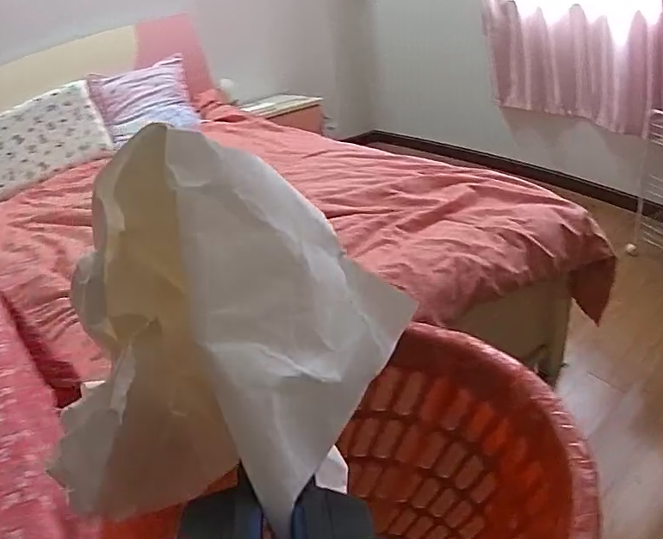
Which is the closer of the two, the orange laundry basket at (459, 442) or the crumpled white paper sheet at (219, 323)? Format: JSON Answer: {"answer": "crumpled white paper sheet"}
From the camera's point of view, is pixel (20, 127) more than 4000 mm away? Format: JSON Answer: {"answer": false}
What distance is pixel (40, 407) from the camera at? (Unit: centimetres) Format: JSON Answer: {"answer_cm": 34.1}
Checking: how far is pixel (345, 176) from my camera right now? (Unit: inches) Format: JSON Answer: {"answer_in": 56.1}
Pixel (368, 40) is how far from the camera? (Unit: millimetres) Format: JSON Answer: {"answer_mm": 3063}
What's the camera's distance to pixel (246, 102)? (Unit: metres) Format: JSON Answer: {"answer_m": 2.789}
